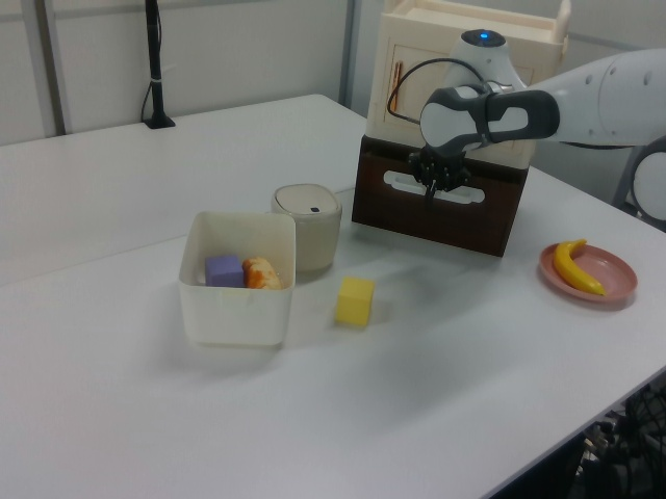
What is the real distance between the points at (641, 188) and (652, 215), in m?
0.029
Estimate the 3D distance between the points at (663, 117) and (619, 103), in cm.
5.2
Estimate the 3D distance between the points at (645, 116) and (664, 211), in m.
0.127
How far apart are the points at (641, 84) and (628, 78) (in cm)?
2.1
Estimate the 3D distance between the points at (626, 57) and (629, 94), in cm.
5.5
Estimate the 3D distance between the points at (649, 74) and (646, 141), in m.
0.078
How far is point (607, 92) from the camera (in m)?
0.719
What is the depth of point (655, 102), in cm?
67.0
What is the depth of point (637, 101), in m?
0.686
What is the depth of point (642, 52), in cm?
71.1
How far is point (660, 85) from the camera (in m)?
0.664
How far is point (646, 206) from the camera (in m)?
0.637
